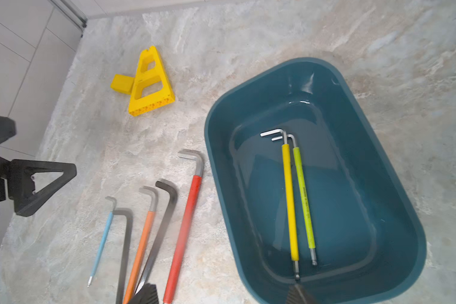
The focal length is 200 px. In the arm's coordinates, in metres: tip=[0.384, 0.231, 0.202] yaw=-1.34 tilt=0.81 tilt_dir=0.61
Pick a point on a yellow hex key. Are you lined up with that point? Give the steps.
Yellow hex key: at (295, 147)
Going straight down, the gripper lands at: (275, 257)
Error right in the picture ≈ 0.035 m
Error up in the picture ≈ 0.133 m
Picture right, in the arm's axes = (cos(yaw), sin(yaw)) = (cos(-1.34), sin(-1.34)) = (0.229, -0.973)
Picture up, in the arm's axes = (-sin(yaw), cos(yaw)) = (0.973, 0.229)
Move = error right × picture right + error up × picture up = 0.035 × (0.229, -0.973) + 0.133 × (0.973, 0.229) = (0.137, -0.004) m
Goal = tip + move = (0.384, 0.231) + (0.137, -0.004) = (0.521, 0.227) m
Distance to move = √(0.137² + (-0.004)²) = 0.137 m
Lined up (within 0.02 m)? 0.137 ≥ 0.02, so no
